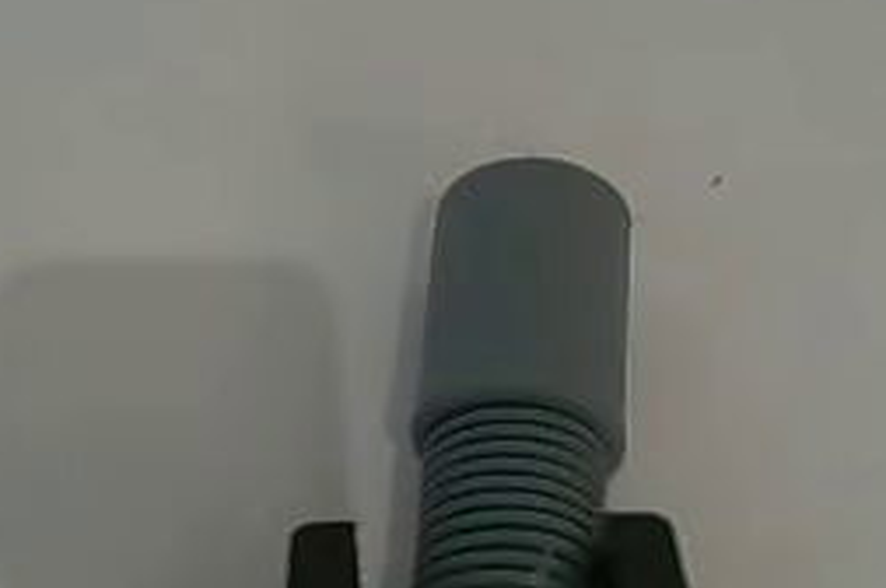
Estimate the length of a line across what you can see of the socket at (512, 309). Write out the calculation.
Physical size ≈ 2.8 cm
Endpoints: (424, 302), (630, 319)
Size in the image = sqrt((630 - 424)^2 + (319 - 302)^2) = 207 px
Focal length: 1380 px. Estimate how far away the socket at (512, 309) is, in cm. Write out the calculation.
Depth = focal length * physical size / size in the image = 1380 * 2.8 / 207 = 18.7 cm
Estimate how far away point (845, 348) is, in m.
0.22
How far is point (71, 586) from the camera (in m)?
0.19
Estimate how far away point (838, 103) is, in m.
0.24
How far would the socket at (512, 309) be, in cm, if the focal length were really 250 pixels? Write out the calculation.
Depth = focal length * physical size / size in the image = 250 * 2.8 / 207 = 3.4 cm
